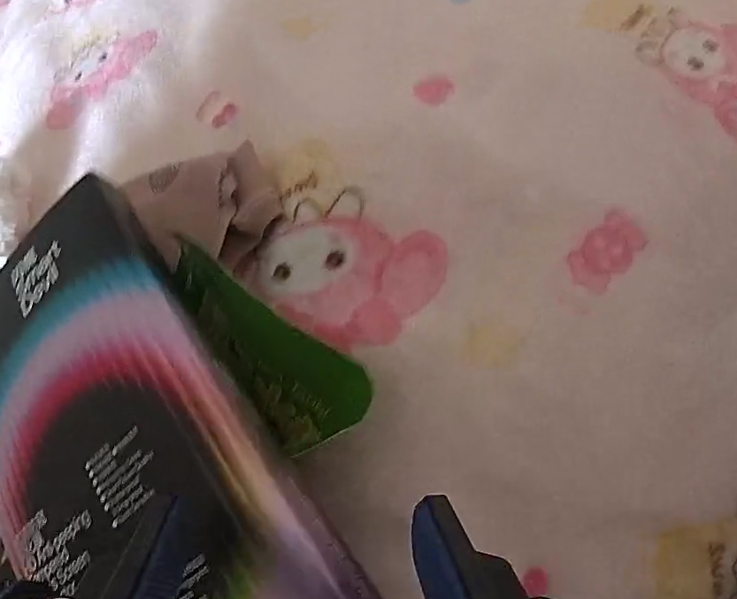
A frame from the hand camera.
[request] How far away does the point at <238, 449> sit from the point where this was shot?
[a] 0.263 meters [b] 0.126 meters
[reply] b
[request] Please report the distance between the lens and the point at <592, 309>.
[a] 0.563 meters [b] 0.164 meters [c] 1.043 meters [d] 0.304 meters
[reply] b
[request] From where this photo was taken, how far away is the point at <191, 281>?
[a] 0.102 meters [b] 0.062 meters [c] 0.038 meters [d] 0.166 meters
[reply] d
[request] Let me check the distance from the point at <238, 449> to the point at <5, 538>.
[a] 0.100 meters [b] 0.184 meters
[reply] a
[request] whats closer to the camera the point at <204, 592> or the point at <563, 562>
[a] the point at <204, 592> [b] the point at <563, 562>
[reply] a
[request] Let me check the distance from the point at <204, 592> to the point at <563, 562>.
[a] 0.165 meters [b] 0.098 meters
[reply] b
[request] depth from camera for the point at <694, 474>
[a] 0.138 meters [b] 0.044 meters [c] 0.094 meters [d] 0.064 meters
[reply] a
